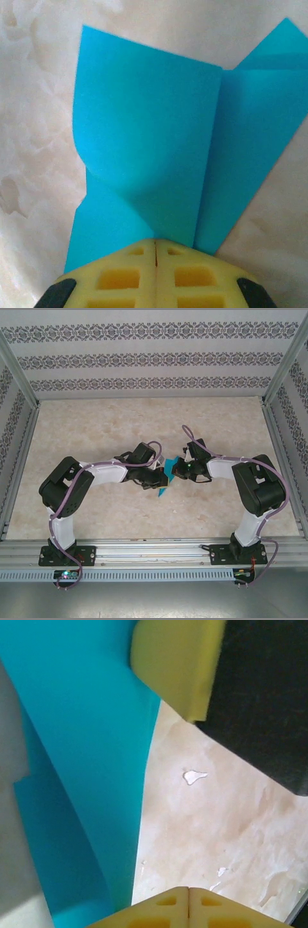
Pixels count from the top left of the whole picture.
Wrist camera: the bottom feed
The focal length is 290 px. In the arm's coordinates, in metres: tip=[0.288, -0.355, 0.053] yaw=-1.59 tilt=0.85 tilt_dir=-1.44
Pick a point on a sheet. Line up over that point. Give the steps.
Sheet: at (81, 729)
Going straight down, the gripper lands at: (128, 865)
Offset right in the picture ≈ -0.013 m
Offset up in the picture ≈ 0.054 m
Picture right, in the arm's axes = (cos(yaw), sin(yaw)) = (cos(-1.59), sin(-1.59)) = (-0.019, -1.000)
Picture up, in the arm's axes = (-sin(yaw), cos(yaw)) = (1.000, -0.019)
Move = offset right * picture right + offset up * picture up = -0.013 * (-0.019, -1.000) + 0.054 * (1.000, -0.019) = (0.054, 0.012) m
Target = tip + move = (0.288, -0.355) + (0.054, 0.012) = (0.342, -0.343) m
Distance to move = sqrt(0.054^2 + 0.012^2) = 0.055 m
Lined up before moving (within 0.02 m)? 0.055 >= 0.02, so no
